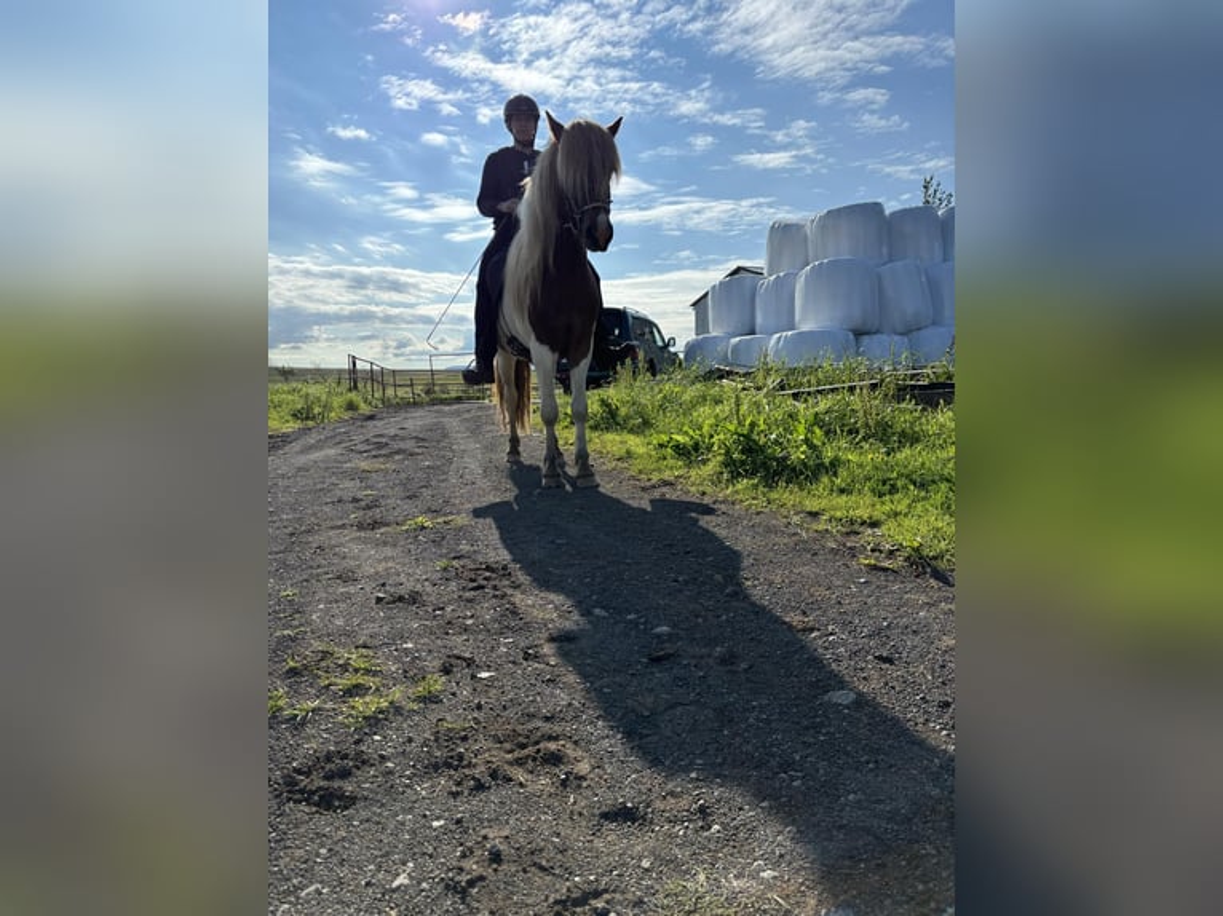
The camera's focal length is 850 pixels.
1. In terms of distance to the camera, which is greater: the rider or the horse at (554, 288)?
The rider sits farther back.
2. Estimate the true distance between the rider at (505, 227) and the horse at (554, 288).
Around 82 centimeters.
